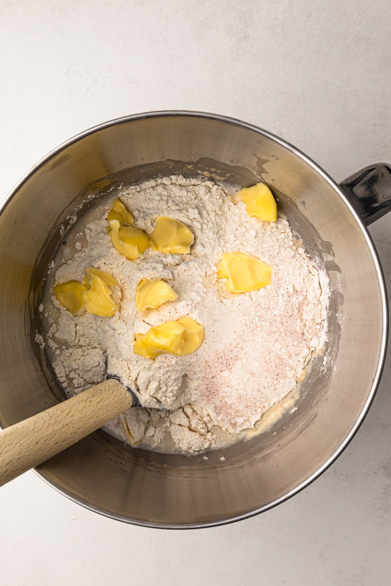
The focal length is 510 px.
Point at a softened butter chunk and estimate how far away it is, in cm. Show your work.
Location: (170, 339)
Edges: (133, 347), (203, 331)
Size in the image = √((203 − 133)² + (347 − 331)²) = 72 px
Physical size ≈ 4.2 cm
Distance from the camera = focal length × physical size / size in the image = 510 × 4.2 / 72 = 29.8 cm
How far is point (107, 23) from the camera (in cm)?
33.8
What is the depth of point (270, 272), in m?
0.320
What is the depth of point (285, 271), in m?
0.323
